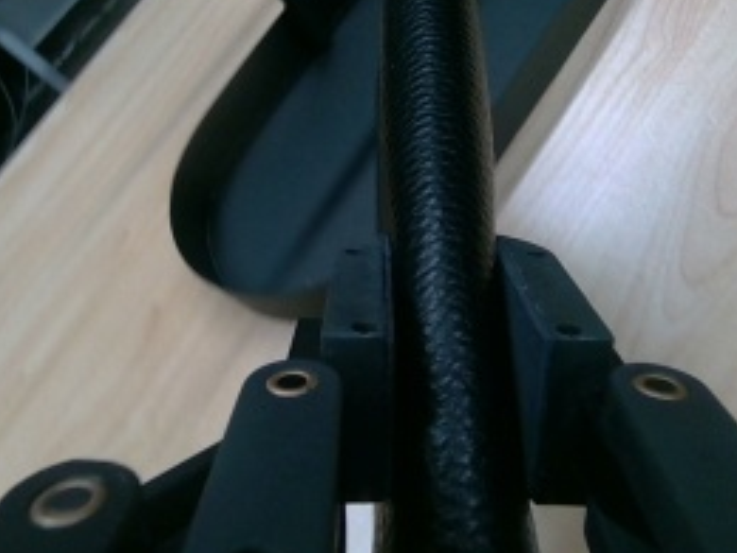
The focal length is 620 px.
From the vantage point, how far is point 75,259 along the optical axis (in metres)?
0.376

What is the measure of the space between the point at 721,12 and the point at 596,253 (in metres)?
0.123

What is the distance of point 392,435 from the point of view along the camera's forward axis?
0.080 meters

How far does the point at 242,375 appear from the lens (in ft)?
0.932

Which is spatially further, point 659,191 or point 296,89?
point 296,89

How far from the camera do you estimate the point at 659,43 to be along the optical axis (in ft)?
0.858

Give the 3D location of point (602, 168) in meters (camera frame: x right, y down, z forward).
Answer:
(0.096, -0.044, 0.249)

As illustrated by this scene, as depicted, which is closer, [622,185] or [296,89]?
[622,185]

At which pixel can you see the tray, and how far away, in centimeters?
(267, 202), 32.5 centimeters

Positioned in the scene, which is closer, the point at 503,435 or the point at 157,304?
the point at 503,435

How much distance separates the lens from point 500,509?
7.9 centimetres

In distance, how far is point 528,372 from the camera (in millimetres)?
81

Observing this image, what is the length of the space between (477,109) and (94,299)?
0.969 ft

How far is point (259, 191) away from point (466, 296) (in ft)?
0.835

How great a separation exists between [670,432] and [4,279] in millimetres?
428

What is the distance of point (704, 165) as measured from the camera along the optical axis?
230mm

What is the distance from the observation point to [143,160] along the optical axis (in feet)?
1.282

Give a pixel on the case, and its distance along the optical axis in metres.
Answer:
(435, 123), 0.112 metres

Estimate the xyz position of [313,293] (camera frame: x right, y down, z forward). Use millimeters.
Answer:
(-22, 7, 253)
